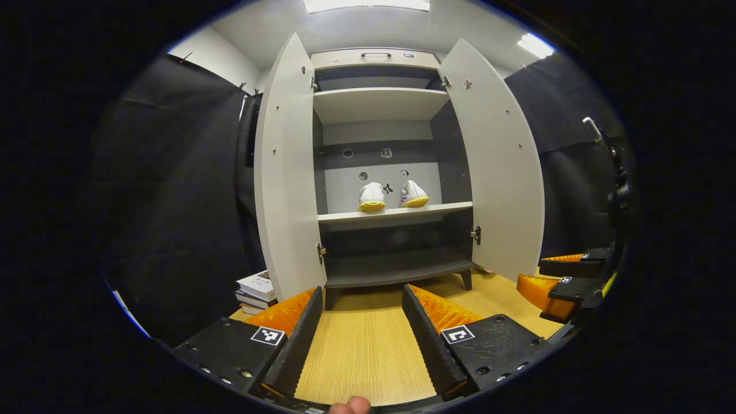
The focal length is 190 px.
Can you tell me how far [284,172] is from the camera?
306mm

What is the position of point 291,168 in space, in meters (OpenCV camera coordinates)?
(-0.149, -0.090, 0.336)

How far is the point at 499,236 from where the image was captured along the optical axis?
1.208 ft

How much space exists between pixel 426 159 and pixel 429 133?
14.1 centimetres

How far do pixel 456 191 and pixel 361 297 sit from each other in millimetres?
535

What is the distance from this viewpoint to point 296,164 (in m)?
0.367

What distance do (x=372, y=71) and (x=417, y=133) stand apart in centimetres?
37.0

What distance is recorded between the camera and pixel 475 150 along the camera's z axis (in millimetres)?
429

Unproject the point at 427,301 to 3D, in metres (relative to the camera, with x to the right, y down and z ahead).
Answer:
(0.043, 0.074, 0.109)

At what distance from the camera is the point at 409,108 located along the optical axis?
603mm

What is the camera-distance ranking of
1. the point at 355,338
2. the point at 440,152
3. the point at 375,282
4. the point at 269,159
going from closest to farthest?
the point at 269,159 → the point at 355,338 → the point at 375,282 → the point at 440,152

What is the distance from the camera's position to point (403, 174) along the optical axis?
0.749m

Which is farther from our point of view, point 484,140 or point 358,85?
point 358,85

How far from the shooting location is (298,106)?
1.189ft

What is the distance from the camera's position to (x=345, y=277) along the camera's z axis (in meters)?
0.531

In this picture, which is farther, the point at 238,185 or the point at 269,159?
the point at 238,185

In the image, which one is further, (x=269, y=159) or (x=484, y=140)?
(x=484, y=140)

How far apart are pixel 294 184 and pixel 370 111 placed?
19.30 inches

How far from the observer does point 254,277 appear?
53.6cm

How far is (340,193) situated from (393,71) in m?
0.631

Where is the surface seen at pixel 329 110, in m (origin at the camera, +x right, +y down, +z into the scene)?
(-0.140, -0.417, 0.594)

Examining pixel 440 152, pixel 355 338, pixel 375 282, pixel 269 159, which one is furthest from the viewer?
pixel 440 152

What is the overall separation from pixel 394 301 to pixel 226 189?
38.39 inches
